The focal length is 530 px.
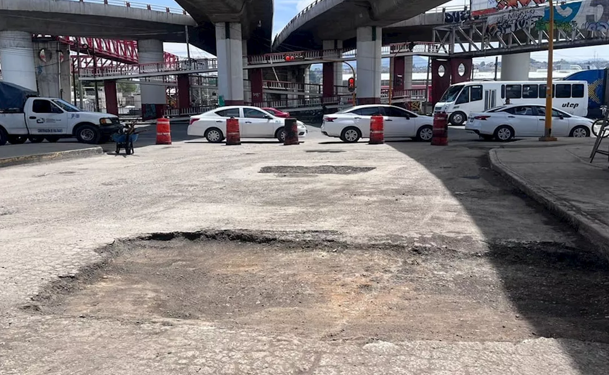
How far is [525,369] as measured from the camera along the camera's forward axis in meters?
3.11

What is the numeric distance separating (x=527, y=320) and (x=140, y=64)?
53105 millimetres

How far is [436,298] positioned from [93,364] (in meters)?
2.60

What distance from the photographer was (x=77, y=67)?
207ft

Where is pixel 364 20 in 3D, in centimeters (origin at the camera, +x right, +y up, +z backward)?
(479, 1343, -4285)

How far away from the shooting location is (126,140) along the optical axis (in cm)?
1651

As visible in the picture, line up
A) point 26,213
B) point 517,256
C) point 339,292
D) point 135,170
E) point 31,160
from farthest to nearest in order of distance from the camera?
point 31,160 → point 135,170 → point 26,213 → point 517,256 → point 339,292

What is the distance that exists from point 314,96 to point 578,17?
24125mm

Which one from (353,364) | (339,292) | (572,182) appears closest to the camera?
(353,364)

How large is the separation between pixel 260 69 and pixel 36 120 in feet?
113

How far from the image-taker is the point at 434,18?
5240 cm

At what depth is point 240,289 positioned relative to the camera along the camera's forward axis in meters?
4.53

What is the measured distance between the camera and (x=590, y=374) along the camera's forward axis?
3.07 m

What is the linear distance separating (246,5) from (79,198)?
3576cm

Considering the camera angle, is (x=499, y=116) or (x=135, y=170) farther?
(x=499, y=116)

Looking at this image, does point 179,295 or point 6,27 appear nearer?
point 179,295

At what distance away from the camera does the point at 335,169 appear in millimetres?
11965

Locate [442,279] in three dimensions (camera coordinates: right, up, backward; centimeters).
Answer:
(123, -82, -472)

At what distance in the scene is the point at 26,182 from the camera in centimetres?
1075

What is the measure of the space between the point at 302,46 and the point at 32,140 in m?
52.3

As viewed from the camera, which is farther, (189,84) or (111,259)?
(189,84)

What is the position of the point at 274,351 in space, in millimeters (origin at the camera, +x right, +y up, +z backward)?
(-190, -1026, -3312)

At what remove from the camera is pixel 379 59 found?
4509cm
